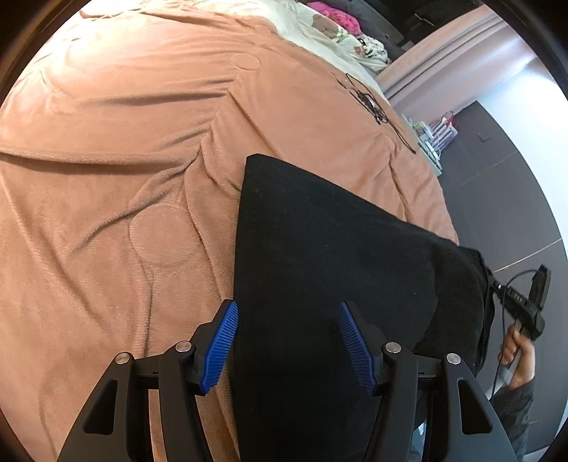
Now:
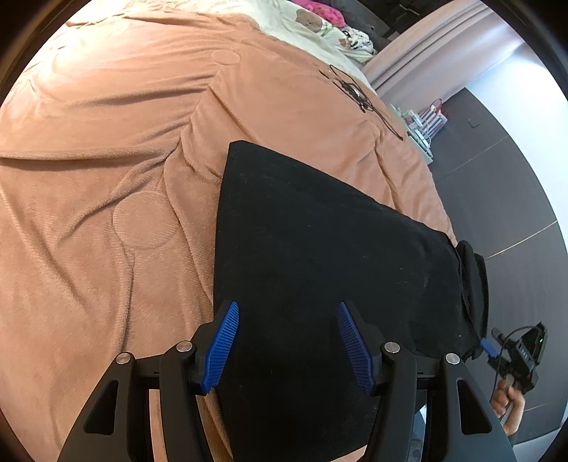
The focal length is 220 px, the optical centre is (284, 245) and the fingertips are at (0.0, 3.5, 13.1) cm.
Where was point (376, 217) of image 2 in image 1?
[389, 232]
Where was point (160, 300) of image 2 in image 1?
[182, 321]
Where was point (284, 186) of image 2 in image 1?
[301, 202]
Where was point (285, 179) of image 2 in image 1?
[302, 194]
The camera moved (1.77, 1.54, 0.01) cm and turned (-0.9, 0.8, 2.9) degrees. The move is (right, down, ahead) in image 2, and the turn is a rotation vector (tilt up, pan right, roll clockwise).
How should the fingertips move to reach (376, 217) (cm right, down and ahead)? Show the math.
In image 1: (389, 232)
Lens distortion: small
With the camera's turn undone = (389, 232) rotated by (0.9, -0.8, -2.9) degrees = (385, 223)
Disparity in x = 385 - 376 = 9 px, too small to triangulate
Depth by eye ≈ 21.7 cm
Right of the camera ≈ 9.7 cm
Down from the camera ≈ -3.0 cm
From the fingertips = (right, down, depth) - fingertips = (9.7, -3.0, 21.7) - (0.0, 3.5, 13.1) = (9.7, -6.5, 8.6) cm
Between the fingers? no
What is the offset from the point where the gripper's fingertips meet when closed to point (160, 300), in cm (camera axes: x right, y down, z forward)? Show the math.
In image 1: (182, 321)
Lens distortion: too large to triangulate
Depth by eye ≈ 13.7 cm
Right of the camera ≈ -9.0 cm
Down from the camera ≈ 4.0 cm
From the fingertips = (right, down, depth) - fingertips = (-9.0, 4.0, 13.7) - (0.0, 3.5, 13.1) = (-9.0, 0.5, 0.6) cm
Between the fingers? no
